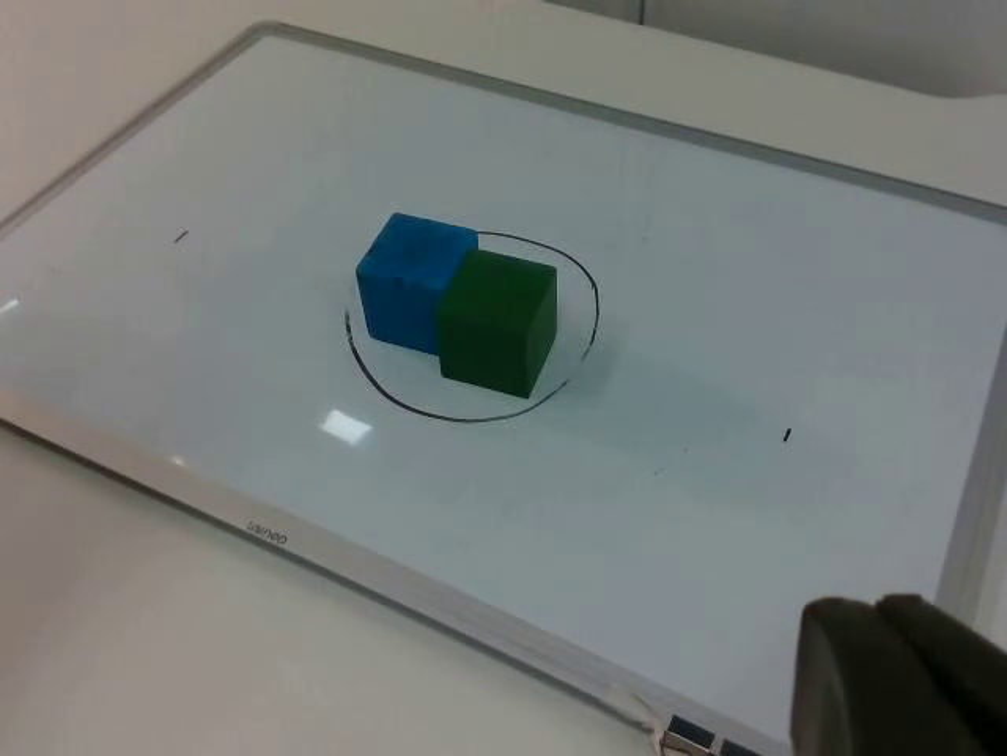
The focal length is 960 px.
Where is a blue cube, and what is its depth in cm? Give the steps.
Location: (406, 268)
Opposite edges: (385, 340), (430, 221)
Span in pixels = sqrt((430 - 385)^2 + (340 - 221)^2) = 127 px
Actual span ≈ 6.8 cm
Distance = focal length * actual span / span in pixels = 960 * 6.8 / 127 = 51.4 cm
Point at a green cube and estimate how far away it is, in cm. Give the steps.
Location: (497, 303)
Opposite edges: (480, 385), (512, 256)
Span in pixels = sqrt((512 - 480)^2 + (385 - 256)^2) = 133 px
Actual span ≈ 6.8 cm
Distance = focal length * actual span / span in pixels = 960 * 6.8 / 133 = 49.1 cm
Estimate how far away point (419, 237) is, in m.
0.504
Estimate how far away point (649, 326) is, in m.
0.530
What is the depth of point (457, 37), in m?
0.747
